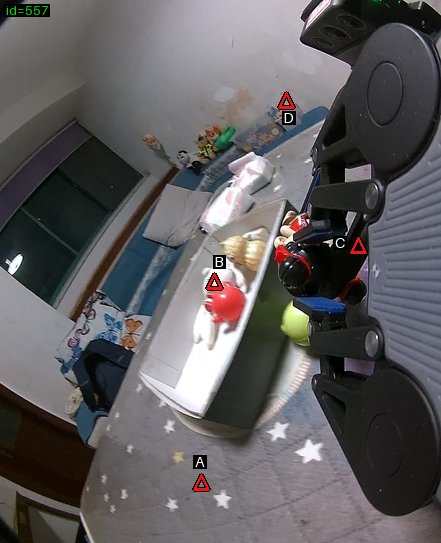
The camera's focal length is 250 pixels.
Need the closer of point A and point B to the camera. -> point A
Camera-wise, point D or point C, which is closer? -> point C
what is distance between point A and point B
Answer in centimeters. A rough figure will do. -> 29
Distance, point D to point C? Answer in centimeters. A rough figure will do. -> 225
